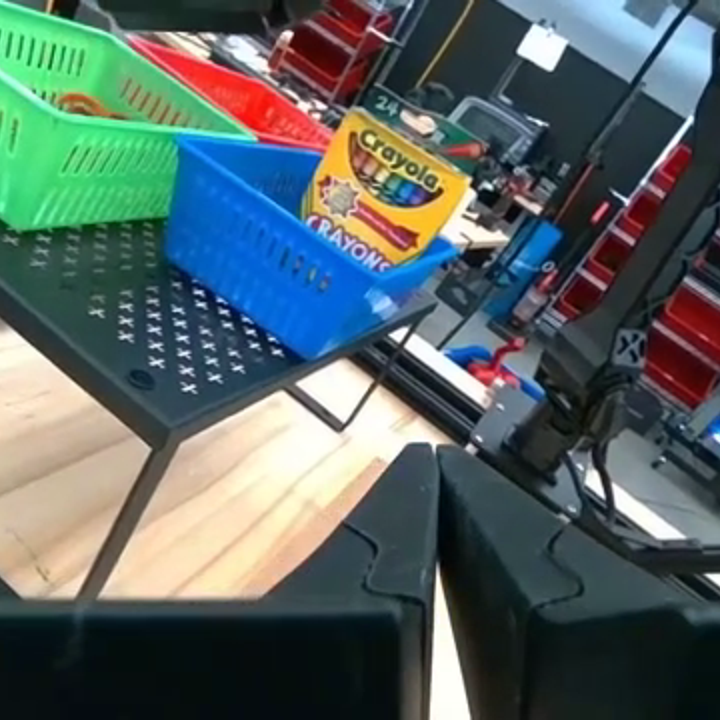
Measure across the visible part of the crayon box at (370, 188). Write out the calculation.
Physical size ≈ 7.5 cm
Opposite edges: (322, 159), (439, 232)
Apparent size = √((439 − 322)² + (232 − 159)²) = 138 px
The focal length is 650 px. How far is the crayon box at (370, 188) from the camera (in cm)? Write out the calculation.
Depth = focal length × physical size ÷ apparent size = 650 × 7.5 ÷ 138 = 35.3 cm
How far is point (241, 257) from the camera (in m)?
0.283
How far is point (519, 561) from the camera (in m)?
0.066
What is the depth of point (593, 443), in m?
0.618
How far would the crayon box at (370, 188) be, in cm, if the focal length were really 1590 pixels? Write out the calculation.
Depth = focal length × physical size ÷ apparent size = 1590 × 7.5 ÷ 138 = 86.4 cm
